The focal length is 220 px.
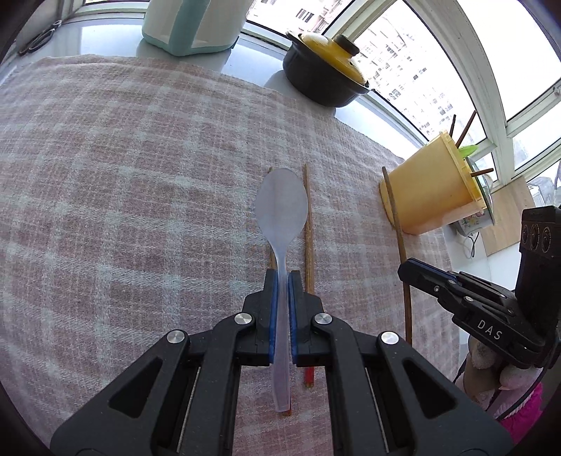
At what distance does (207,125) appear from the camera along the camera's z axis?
0.191 meters

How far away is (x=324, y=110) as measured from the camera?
13.12 inches

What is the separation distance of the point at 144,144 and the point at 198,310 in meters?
0.141

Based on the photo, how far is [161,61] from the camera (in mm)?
194

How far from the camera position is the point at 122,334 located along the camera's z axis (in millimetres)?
95

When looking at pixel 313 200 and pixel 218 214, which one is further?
pixel 313 200

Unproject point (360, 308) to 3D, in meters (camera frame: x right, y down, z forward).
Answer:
(0.082, 0.090, 0.201)

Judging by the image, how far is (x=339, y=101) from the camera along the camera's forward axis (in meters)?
0.328

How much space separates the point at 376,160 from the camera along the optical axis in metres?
0.351

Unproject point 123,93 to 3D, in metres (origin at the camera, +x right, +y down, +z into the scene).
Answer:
(-0.166, -0.134, 0.151)

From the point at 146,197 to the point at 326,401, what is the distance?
0.228 meters

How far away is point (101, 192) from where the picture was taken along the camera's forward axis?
0.118m

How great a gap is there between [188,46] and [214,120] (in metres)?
0.127

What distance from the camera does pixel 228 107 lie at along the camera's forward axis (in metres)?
0.217

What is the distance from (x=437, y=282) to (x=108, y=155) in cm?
28.0

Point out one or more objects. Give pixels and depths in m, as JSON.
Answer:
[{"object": "spoon", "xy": [281, 210], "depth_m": 0.134}]

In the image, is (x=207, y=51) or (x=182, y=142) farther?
(x=207, y=51)

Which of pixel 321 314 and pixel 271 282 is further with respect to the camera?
pixel 271 282
